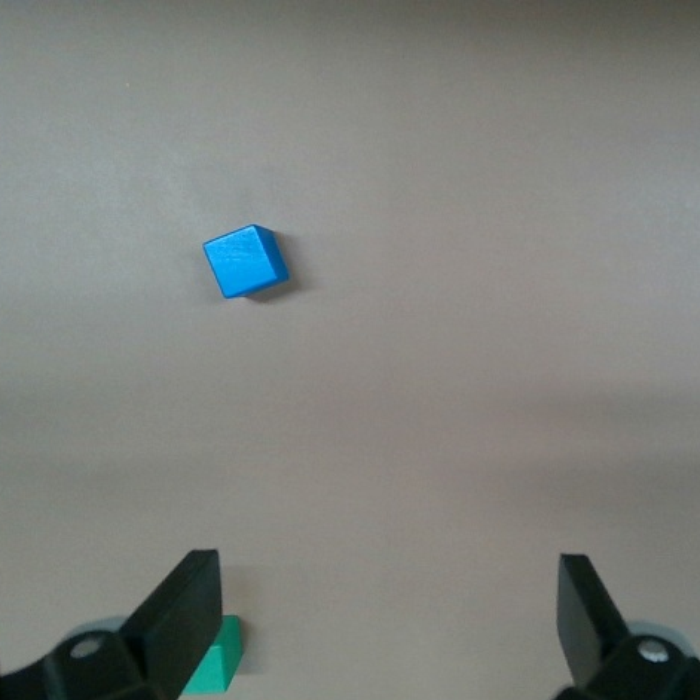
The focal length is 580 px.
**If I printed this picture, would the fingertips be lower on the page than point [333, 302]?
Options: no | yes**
yes

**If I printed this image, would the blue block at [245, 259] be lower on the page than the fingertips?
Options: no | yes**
no

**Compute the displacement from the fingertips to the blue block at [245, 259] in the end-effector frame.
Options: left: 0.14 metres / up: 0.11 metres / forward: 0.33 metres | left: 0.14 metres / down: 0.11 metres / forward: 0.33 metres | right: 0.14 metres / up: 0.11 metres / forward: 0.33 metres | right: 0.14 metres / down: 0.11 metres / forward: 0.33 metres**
left: 0.14 metres / up: 0.11 metres / forward: 0.33 metres

